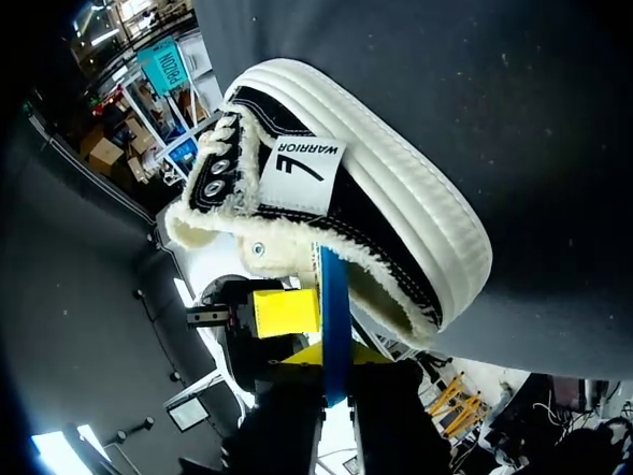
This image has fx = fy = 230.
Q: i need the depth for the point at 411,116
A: 8.3 centimetres from the camera.
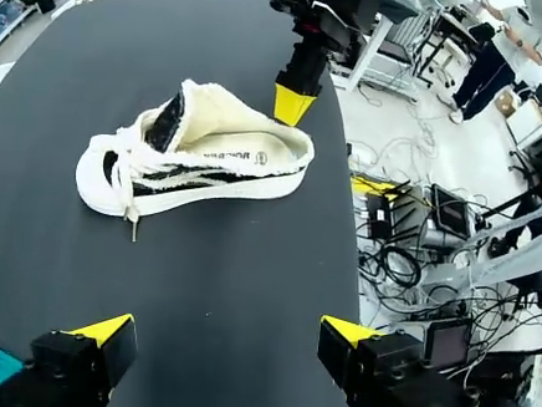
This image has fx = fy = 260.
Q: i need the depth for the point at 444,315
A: 92.7 centimetres from the camera.
